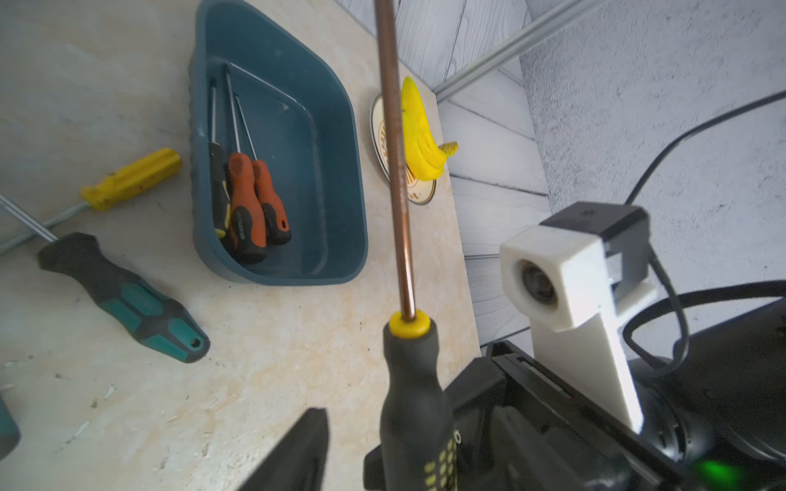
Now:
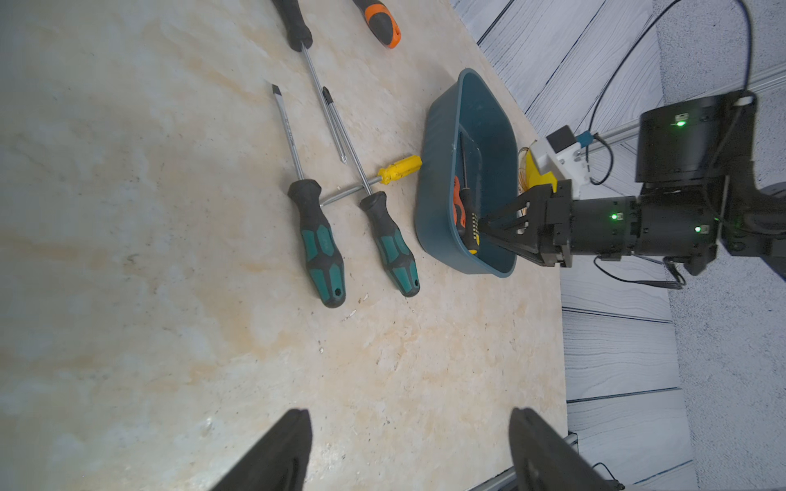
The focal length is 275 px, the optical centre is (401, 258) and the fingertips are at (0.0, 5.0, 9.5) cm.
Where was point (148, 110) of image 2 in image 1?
out of view
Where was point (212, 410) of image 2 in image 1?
out of view
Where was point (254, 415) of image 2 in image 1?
out of view
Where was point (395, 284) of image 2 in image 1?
[164, 354]
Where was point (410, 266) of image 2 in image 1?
[170, 327]
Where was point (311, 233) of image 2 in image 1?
out of view
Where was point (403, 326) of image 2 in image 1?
[208, 393]
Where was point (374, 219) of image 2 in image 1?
[79, 278]
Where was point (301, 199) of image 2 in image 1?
out of view
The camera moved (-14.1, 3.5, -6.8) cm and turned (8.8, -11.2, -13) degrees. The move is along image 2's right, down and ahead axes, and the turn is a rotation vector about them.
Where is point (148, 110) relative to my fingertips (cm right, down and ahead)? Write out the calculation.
In image 1: out of view, so can't triangulate
Depth by eye ≈ 17.2 cm
Right of the camera ≈ -15.8 cm
Down from the camera ≈ -8.7 cm
From the fingertips = (right, down, depth) - fingertips = (-15.8, -8.7, 17.2) - (0.0, 5.0, 9.5) = (-15.8, -13.7, 7.7) cm
Would closing now pinch that exact spot? no
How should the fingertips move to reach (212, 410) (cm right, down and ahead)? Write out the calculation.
In image 1: out of view, so can't triangulate
Depth by eye ≈ 17.9 cm
Right of the camera ≈ -12.3 cm
Down from the camera ≈ 9.2 cm
From the fingertips = (right, down, depth) - fingertips = (-12.3, 9.2, 17.9) - (0.0, 5.0, 9.5) = (-12.3, 4.2, 8.4) cm
Would closing now pinch that exact spot? no
